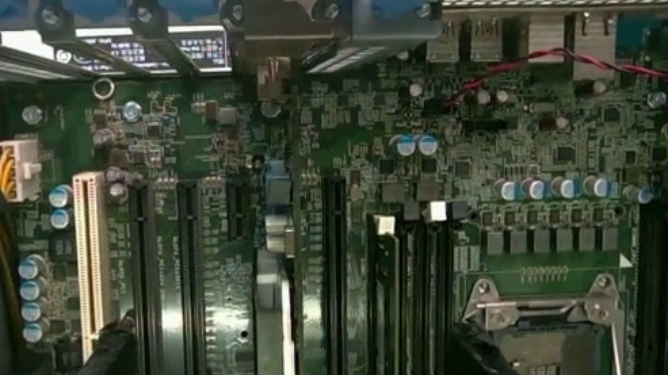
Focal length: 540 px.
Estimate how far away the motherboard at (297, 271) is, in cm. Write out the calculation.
Physical size ≈ 27.3 cm
Edges: (20, 293), (642, 245)
Apparent size = √((642 - 20)² + (293 - 245)²) = 624 px
Distance = focal length × physical size / apparent size = 540 × 27.3 / 624 = 23.6 cm
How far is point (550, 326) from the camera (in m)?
0.24
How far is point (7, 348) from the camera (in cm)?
22.6
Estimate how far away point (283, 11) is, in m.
0.12
